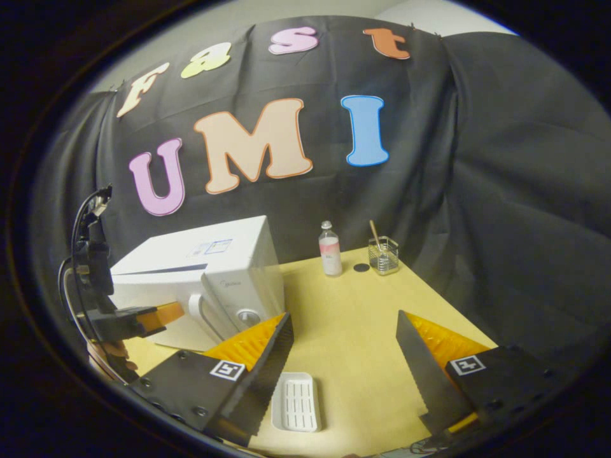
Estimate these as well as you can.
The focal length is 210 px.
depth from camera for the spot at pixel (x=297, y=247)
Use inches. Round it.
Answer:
It's roughly 29 in from the lens.
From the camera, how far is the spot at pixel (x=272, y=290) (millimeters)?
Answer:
Depth: 428 mm.
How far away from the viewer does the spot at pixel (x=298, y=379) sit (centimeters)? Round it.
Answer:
About 29 cm from the camera.
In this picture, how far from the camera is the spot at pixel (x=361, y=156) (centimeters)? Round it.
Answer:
Somewhere near 64 cm.
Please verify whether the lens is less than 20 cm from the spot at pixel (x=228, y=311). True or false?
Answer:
false
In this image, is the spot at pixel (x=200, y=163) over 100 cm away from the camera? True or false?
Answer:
false
